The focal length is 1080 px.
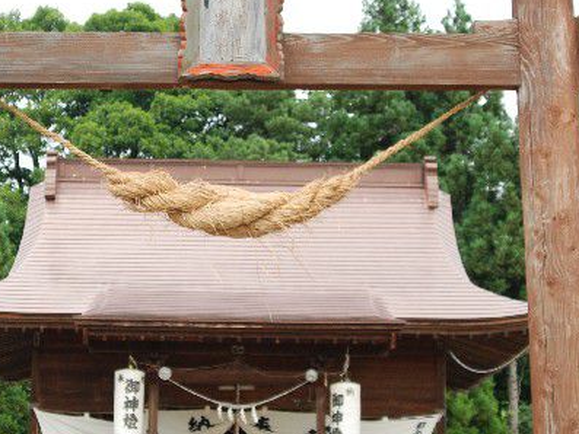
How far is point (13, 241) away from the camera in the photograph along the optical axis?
964 inches

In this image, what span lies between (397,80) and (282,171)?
12242 mm

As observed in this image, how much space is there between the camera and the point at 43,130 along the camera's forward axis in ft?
16.9

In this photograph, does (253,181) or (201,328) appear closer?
(201,328)

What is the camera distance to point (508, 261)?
25.4 metres

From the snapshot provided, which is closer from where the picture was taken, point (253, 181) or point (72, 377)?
point (72, 377)

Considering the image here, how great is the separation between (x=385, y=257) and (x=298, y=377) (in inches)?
129

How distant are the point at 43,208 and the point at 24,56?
466 inches

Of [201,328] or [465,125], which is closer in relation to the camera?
[201,328]

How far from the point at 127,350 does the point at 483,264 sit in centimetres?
1359

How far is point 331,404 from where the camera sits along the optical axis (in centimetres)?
1318

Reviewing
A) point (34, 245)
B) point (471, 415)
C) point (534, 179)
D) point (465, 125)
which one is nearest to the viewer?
point (534, 179)

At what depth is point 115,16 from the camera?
30.7 meters

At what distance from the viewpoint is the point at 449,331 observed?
44.9 feet

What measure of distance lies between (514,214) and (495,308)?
1138 cm

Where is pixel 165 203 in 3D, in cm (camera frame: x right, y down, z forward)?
(-61, -7, 533)

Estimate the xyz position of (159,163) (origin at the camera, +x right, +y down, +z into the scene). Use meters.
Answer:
(-2.05, -0.84, 16.98)

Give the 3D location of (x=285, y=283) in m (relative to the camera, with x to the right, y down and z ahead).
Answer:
(-0.06, 0.92, 15.03)

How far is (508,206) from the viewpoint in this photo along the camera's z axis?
26186 mm

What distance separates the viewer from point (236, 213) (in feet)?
17.3

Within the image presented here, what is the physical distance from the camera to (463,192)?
2721 cm

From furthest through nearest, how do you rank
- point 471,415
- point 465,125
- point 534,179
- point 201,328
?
1. point 465,125
2. point 471,415
3. point 201,328
4. point 534,179

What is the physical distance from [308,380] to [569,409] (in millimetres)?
8529
